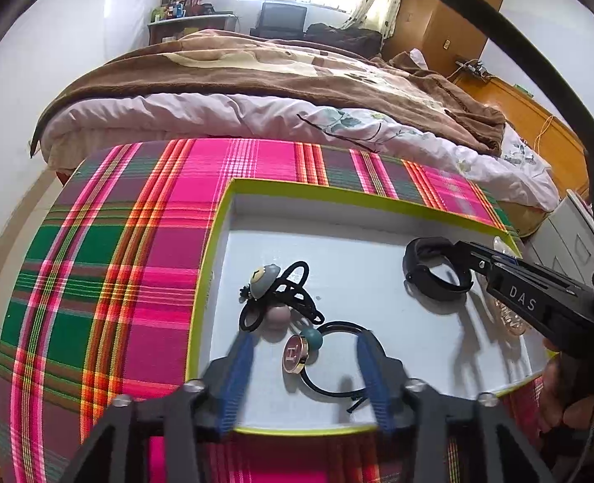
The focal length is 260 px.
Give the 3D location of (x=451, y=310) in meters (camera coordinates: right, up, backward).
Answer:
(0.120, -0.051, -0.167)

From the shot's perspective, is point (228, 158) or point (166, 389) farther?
point (228, 158)

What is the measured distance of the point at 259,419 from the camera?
4.11 inches

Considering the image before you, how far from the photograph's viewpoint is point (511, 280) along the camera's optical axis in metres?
0.11

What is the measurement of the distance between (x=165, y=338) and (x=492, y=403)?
0.516 ft

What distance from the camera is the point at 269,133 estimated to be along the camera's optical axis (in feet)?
1.61

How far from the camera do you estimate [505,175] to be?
615mm

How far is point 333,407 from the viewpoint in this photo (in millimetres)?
114

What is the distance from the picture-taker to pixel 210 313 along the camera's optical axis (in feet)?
0.43

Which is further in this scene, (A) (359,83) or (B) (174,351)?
(A) (359,83)

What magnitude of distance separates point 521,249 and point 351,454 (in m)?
0.35

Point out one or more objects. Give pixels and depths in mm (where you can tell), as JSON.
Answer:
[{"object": "black band", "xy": [435, 274]}, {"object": "plaid cloth", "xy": [114, 270], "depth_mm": 144}, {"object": "lime-edged tray", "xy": [227, 211], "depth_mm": 164}]

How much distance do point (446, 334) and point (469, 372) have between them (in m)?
0.04

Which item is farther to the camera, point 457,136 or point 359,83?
point 359,83

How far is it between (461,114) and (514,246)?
110.6 centimetres

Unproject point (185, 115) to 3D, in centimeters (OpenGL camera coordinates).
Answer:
(-23.0, 26.6, -45.0)

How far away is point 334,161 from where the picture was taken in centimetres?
27.1

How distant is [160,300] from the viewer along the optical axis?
138 mm
